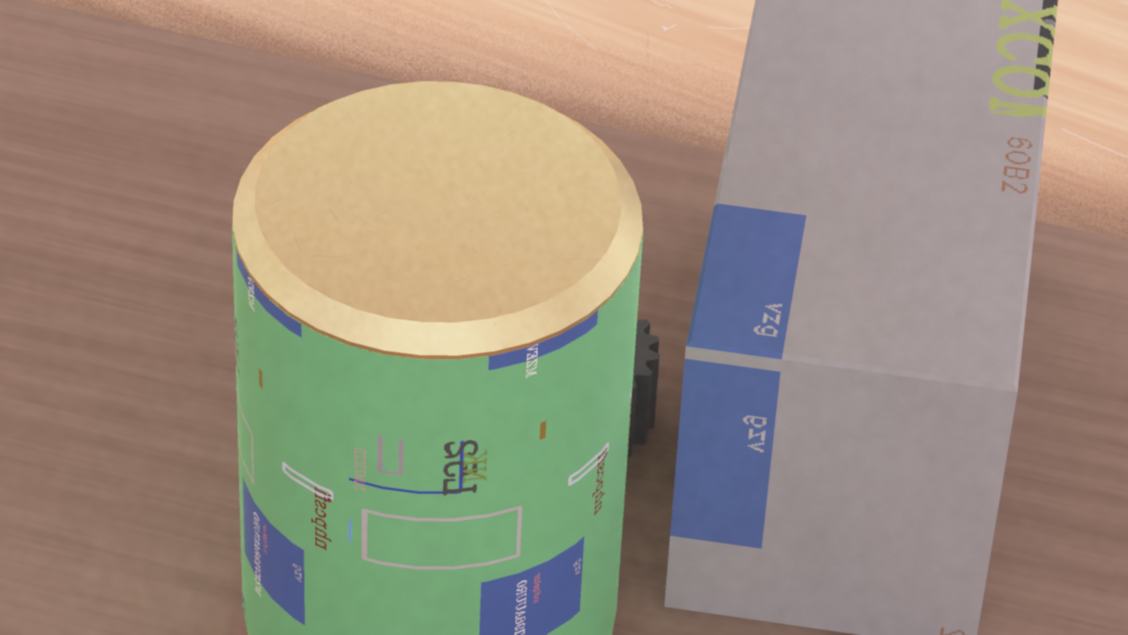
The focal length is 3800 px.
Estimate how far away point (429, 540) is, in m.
0.690
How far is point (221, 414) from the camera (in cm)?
79.7
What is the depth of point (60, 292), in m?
0.822
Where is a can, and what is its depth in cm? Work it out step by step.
Location: (433, 367)
Opposite edges: (236, 358), (633, 358)
Apparent span = 633 - 236 = 397 px
Physical span ≈ 7.2 cm
Distance from the camera = focal length * physical span / apparent span = 3800 * 7.2 / 397 = 68.9 cm
